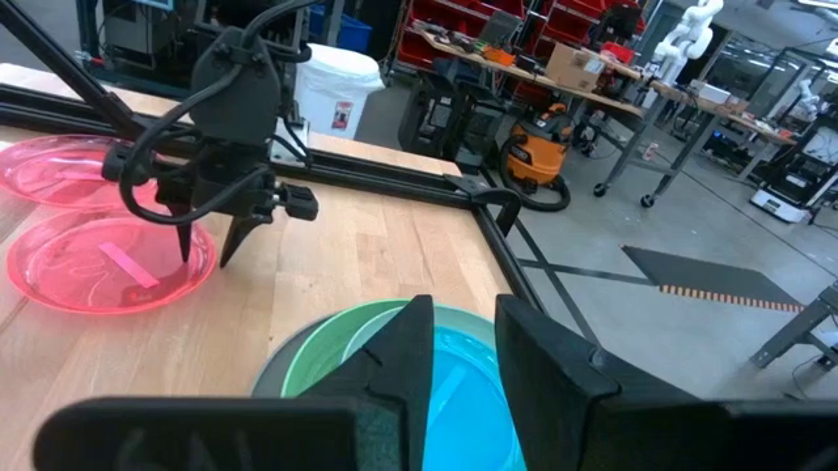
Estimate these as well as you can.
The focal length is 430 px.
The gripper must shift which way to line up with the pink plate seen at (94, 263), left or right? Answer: Going by the photo, left.
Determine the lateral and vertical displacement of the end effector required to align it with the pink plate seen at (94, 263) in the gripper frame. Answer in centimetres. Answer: Aligning the claw with the pink plate seen at (94, 263) in the gripper's own frame takes 30.4 centimetres to the left and 9.9 centimetres down.
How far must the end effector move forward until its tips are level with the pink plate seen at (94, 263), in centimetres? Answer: Estimated 25.0 centimetres.
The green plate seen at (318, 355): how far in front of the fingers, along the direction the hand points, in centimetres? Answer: Approx. 18.7 centimetres.
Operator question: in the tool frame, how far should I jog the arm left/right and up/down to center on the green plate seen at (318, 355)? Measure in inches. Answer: Go 3.6 inches to the left and 5.9 inches down.
